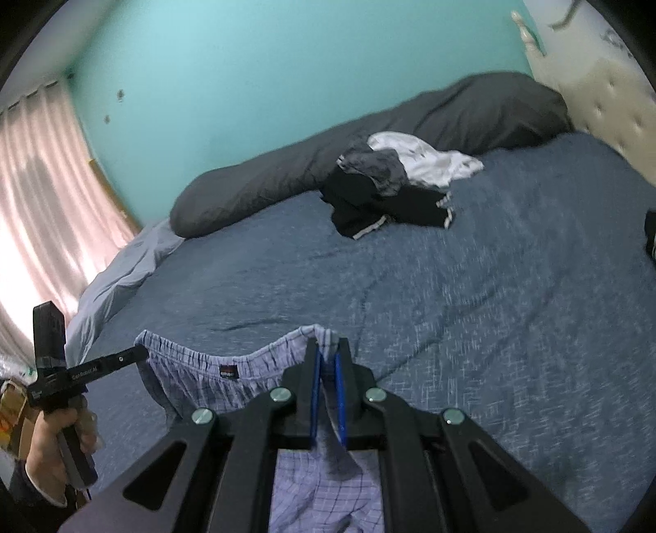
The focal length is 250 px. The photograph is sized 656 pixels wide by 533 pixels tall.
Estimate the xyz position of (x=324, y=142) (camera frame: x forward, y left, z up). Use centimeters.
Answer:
(81.6, 0.6, 50.4)

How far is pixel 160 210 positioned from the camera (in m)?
1.489

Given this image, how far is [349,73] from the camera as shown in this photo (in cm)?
77.7

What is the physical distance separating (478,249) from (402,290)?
148mm

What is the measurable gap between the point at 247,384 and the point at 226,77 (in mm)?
1343

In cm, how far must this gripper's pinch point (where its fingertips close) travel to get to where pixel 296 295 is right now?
33.4

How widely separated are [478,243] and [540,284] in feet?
0.449

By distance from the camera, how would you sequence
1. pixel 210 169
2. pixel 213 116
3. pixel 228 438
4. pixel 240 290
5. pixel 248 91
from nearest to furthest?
pixel 228 438, pixel 240 290, pixel 248 91, pixel 213 116, pixel 210 169

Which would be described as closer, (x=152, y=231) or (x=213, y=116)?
(x=213, y=116)

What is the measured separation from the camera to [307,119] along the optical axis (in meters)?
0.952

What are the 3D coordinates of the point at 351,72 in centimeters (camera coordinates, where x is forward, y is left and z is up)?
(77.2, -10.7, 86.5)

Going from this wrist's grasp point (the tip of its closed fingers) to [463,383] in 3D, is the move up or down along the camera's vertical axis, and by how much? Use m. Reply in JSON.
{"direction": "down", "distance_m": 0.071}

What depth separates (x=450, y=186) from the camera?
55.3 centimetres

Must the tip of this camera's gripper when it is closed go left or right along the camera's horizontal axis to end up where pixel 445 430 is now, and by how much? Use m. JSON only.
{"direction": "right", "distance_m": 0.034}

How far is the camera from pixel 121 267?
1.098 meters

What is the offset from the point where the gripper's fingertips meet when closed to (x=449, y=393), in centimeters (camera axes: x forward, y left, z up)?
(9.3, -12.8, -8.0)

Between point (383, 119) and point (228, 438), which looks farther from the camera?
point (383, 119)

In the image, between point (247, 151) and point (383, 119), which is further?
point (247, 151)

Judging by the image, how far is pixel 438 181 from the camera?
582 mm

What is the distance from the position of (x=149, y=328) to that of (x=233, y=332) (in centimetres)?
39.9

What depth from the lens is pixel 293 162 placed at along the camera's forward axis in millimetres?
841

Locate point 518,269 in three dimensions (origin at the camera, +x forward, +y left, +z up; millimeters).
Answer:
(283, -275, 18)

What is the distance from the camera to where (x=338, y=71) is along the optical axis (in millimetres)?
782

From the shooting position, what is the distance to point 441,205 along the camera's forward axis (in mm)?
495

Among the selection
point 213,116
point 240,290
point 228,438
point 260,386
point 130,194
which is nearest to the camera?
point 228,438

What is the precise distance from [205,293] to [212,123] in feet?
3.249

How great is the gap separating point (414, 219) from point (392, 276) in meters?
0.157
